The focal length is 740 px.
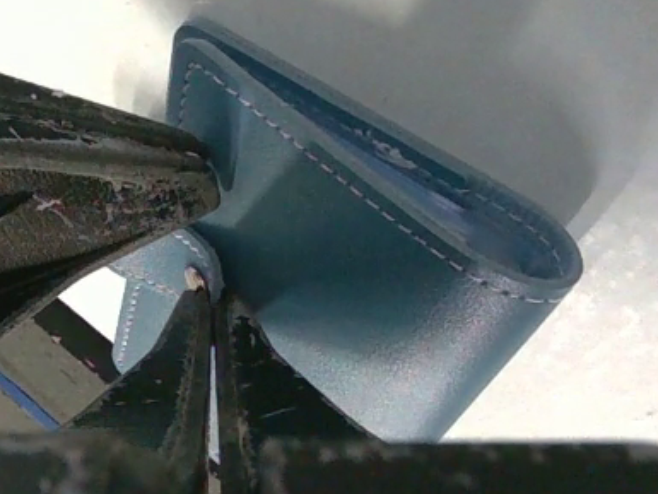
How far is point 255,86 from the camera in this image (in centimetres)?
12.0

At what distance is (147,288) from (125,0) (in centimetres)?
6.3

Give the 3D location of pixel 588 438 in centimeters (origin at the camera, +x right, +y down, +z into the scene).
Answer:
(4.6, 3.4, 14.1)

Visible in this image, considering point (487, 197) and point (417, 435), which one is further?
point (417, 435)

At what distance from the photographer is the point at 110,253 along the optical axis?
0.125m

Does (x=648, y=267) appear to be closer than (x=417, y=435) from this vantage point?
Yes

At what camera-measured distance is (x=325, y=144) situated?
11.8 centimetres

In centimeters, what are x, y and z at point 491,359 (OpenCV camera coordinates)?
(2.5, 1.8, 12.5)

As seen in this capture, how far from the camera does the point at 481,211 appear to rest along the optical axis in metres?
0.120

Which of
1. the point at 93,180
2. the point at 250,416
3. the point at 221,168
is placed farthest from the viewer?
the point at 221,168

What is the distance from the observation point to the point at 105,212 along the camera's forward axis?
117 millimetres

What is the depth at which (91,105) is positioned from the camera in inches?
4.51

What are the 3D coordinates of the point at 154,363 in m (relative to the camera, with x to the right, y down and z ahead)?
(-0.024, 0.016, 0.100)

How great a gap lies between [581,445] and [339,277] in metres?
0.092

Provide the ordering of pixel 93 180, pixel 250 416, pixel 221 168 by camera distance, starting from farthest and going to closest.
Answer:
pixel 221 168 → pixel 93 180 → pixel 250 416

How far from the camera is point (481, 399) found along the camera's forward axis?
0.491 feet

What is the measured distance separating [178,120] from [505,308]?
0.066m

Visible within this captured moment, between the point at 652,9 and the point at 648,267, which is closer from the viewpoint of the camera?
the point at 652,9

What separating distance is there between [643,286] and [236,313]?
63 millimetres

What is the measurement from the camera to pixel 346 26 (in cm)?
11.7

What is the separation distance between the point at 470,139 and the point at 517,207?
0.013m

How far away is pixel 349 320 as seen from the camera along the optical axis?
0.133m

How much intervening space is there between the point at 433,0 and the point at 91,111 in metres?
0.055
